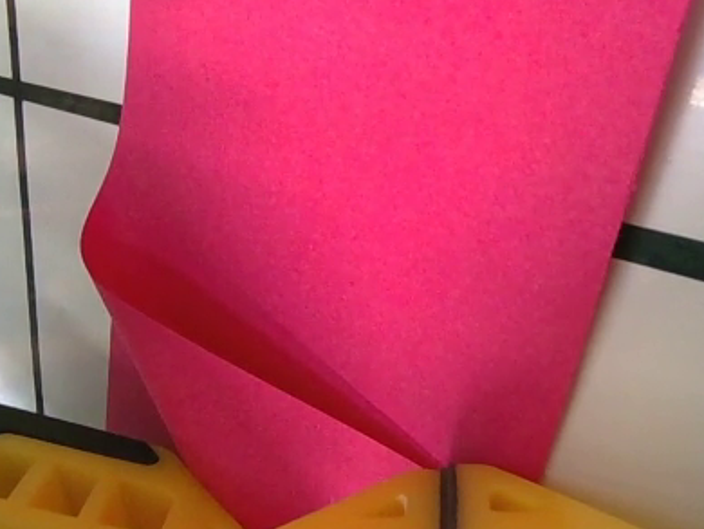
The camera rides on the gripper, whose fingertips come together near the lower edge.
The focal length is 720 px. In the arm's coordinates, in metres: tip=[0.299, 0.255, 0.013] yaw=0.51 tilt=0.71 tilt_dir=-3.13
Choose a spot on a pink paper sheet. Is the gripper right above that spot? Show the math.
Pink paper sheet: pixel (408, 9)
Going straight down, the gripper lands at: (464, 497)
Error right in the image ≈ -0.004 m
Error up in the image ≈ 0.063 m
Image right, in the arm's axes = (cos(yaw), sin(yaw)) = (cos(0.51), sin(0.51)) = (0.873, 0.488)
Image up, in the arm's axes = (-sin(yaw), cos(yaw)) = (-0.488, 0.873)
Move = error right · image right + error up · image up = -0.004 · (0.873, 0.488) + 0.063 · (-0.488, 0.873) = (-0.034, 0.053) m
Goal = tip + move = (0.299, 0.255) + (-0.034, 0.053) = (0.265, 0.308) m
Length of the move = √((-0.034)² + 0.053²) = 0.063 m
Lined up (within 0.02 m)? 0.063 ≥ 0.02, so no
